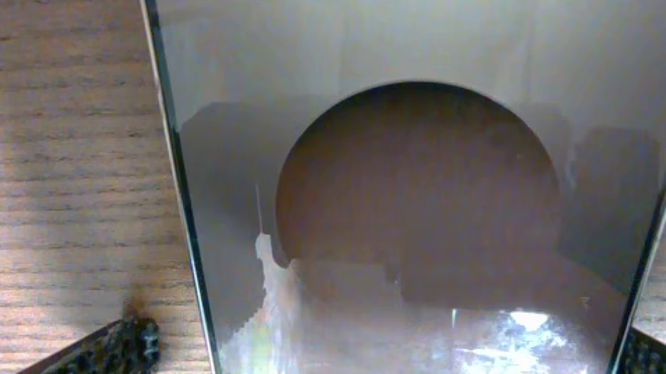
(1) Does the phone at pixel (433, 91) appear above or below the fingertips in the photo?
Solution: above
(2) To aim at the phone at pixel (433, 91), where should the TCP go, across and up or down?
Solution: right by 0.008 m, up by 0.055 m
